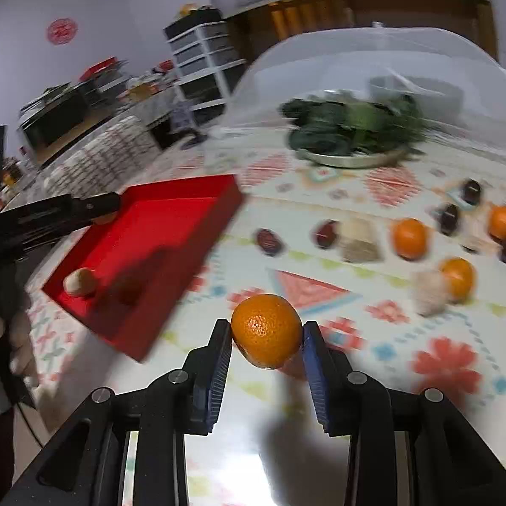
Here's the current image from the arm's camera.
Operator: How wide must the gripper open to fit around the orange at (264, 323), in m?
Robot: 0.030 m
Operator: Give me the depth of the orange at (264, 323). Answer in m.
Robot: 0.109 m
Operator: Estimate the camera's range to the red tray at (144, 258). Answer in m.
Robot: 0.299 m
